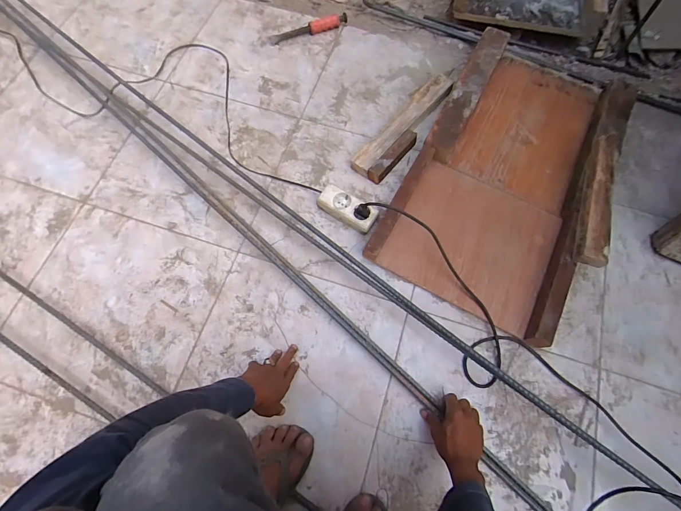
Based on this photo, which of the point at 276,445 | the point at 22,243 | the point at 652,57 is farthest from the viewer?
the point at 652,57

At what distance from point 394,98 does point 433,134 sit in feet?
0.658

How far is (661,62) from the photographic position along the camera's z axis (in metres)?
0.992

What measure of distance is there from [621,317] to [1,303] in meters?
1.337

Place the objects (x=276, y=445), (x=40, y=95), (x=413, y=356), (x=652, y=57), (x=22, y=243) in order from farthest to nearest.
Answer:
(x=652, y=57) → (x=40, y=95) → (x=22, y=243) → (x=413, y=356) → (x=276, y=445)

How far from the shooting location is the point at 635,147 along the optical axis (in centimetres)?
82.8

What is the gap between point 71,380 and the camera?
0.657 m

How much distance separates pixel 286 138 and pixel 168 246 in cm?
39.3

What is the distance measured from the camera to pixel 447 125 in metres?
0.802

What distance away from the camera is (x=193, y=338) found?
0.697 m

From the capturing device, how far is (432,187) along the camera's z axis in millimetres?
802

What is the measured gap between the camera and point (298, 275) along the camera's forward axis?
0.699 m

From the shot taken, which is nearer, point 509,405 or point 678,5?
point 509,405

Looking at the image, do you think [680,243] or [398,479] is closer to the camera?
[398,479]

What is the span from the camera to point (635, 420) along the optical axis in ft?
2.094

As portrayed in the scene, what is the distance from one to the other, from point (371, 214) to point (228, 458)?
582 millimetres

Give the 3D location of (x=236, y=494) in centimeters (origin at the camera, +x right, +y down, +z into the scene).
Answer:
(-7.3, 16.8, 23.5)

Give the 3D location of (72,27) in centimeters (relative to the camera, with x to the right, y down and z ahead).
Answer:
(-79.8, -68.0, 99.5)

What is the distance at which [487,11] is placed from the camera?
102.0cm

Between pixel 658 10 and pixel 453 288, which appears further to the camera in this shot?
pixel 658 10

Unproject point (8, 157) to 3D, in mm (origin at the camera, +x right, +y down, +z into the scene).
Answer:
(-842, -248, 848)

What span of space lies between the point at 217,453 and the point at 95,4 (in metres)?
1.399

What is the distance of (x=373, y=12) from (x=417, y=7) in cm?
16.3
